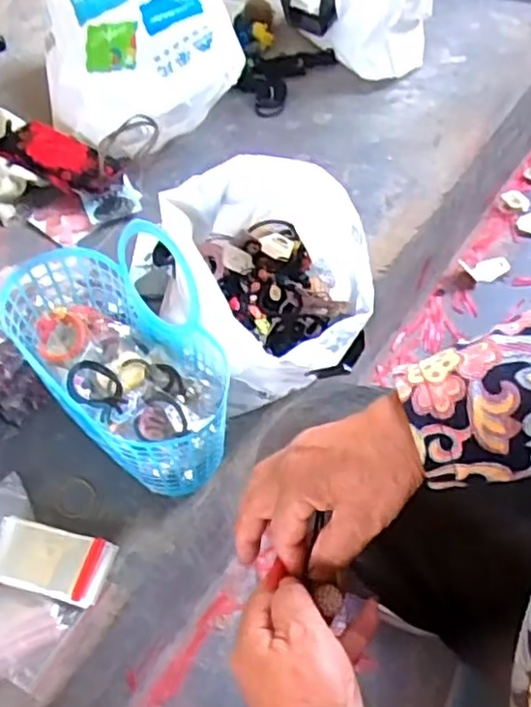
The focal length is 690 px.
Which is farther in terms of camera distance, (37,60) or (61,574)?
(37,60)

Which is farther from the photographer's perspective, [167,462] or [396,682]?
[396,682]

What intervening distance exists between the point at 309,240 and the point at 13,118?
0.56 m

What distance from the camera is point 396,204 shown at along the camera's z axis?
966mm

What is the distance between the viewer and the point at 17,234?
100.3 cm

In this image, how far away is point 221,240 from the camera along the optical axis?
0.85 meters

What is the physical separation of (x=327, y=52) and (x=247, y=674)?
3.533ft

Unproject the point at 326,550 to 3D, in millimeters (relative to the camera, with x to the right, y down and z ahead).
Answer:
(34, 109, 378)

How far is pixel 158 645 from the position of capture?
2.547ft

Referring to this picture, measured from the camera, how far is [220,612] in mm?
822

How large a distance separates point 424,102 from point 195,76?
0.36 metres

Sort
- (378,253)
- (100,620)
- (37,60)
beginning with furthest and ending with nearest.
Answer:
(37,60), (378,253), (100,620)

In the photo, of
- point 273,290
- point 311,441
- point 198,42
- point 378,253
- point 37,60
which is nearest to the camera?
point 311,441

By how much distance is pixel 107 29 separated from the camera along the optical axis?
1099mm

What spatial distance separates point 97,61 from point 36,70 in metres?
0.24

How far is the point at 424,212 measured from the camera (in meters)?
0.96

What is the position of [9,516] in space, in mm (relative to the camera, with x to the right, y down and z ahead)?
(-268, 171, 719)

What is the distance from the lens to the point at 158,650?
781 mm

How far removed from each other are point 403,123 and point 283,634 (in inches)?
36.20

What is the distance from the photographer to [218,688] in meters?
0.78

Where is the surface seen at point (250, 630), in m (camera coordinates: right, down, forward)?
(-0.008, 0.146, 0.358)

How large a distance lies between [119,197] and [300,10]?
1.535 ft

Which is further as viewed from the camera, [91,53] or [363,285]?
[91,53]
